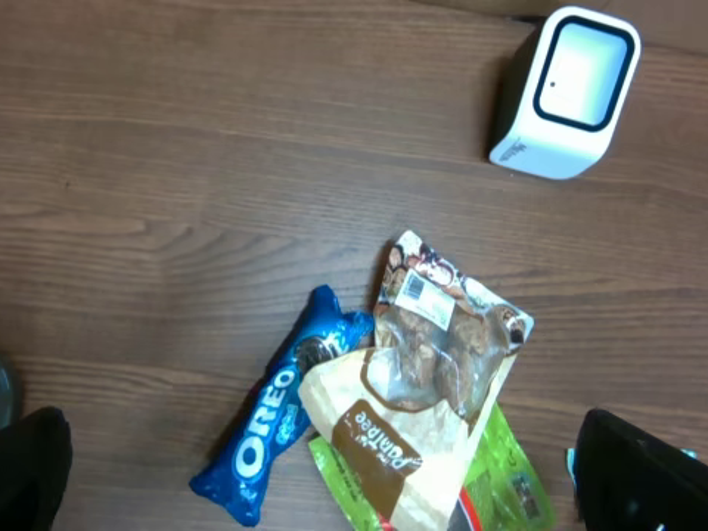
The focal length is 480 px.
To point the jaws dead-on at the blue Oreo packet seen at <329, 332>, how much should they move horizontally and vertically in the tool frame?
Move 1.1 cm right and 14.6 cm down.
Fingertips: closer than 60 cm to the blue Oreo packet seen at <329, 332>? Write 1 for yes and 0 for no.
1
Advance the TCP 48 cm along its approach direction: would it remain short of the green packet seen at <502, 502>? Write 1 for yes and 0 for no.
0
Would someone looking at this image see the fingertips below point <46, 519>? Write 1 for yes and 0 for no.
0.
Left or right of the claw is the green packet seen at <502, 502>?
Right, as far as I can tell.
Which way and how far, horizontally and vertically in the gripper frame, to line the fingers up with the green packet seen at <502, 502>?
Move the gripper 15.7 cm right and 28.2 cm down.
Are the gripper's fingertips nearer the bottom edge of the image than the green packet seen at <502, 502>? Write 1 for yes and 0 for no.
0.
